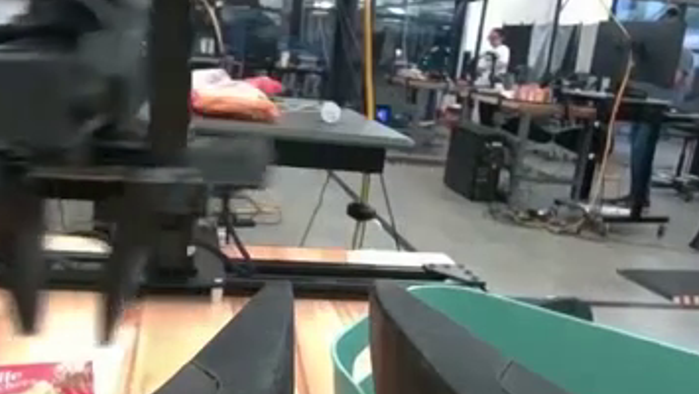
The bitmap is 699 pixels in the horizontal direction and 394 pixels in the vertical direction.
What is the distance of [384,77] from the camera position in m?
5.476

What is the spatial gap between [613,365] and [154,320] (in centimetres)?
40.2

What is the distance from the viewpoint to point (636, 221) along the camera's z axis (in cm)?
450.9

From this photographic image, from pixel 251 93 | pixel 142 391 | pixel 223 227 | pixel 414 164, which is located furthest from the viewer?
pixel 414 164

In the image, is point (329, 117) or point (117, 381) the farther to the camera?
point (329, 117)

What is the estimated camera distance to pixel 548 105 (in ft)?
15.228

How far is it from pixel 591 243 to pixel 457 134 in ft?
4.324

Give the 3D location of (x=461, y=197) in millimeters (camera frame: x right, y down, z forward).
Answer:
(809, 8, 4846)

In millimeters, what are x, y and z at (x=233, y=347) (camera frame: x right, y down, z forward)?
(-14, 19, 77)

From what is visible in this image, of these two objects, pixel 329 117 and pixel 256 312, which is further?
pixel 329 117

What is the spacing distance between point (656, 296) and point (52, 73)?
3.535m

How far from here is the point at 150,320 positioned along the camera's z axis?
60.8 centimetres

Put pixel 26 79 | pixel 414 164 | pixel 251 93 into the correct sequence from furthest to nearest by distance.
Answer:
pixel 414 164, pixel 251 93, pixel 26 79

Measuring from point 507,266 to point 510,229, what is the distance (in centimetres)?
74.5

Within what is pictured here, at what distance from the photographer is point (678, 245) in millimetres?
4329

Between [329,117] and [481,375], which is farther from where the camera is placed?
[329,117]

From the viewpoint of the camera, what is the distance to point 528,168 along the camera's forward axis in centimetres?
486.1

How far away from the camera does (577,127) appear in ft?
15.457

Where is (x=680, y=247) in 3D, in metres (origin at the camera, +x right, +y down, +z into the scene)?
(2.072, 0.318, 4.283)

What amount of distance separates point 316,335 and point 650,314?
2.839 metres

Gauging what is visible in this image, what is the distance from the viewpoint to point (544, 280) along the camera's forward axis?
3303 mm

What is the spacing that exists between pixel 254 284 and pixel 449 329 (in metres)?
0.636

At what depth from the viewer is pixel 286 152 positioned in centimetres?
100.0
